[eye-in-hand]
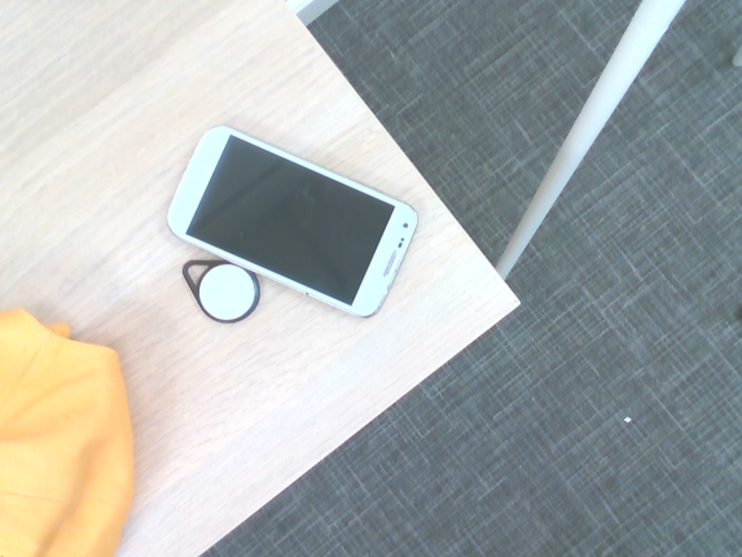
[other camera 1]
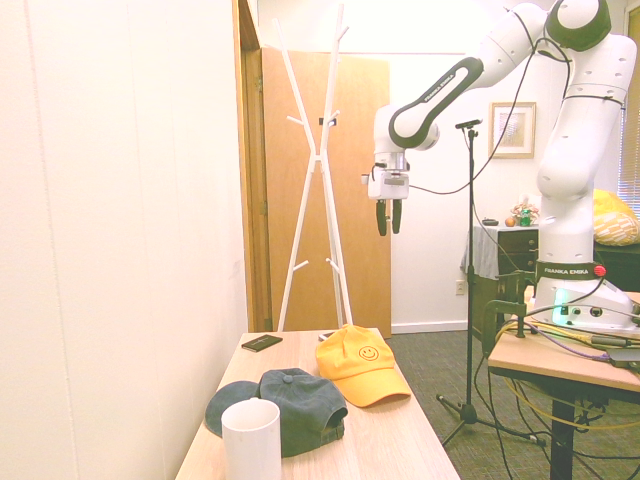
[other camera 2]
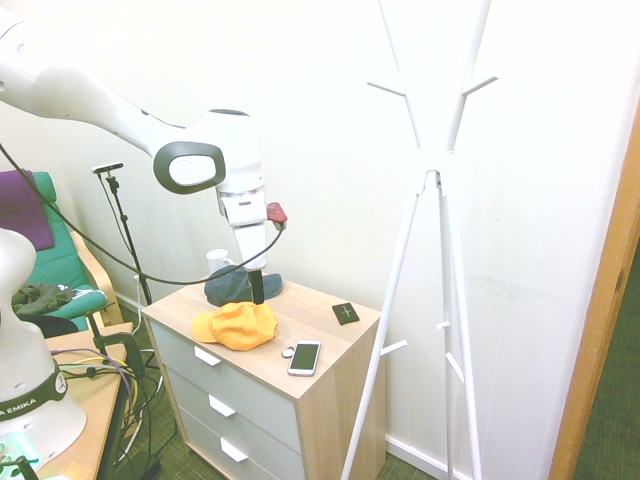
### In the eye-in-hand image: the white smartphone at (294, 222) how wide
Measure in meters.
0.066 meters

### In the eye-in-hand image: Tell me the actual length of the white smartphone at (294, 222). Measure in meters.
0.129 meters

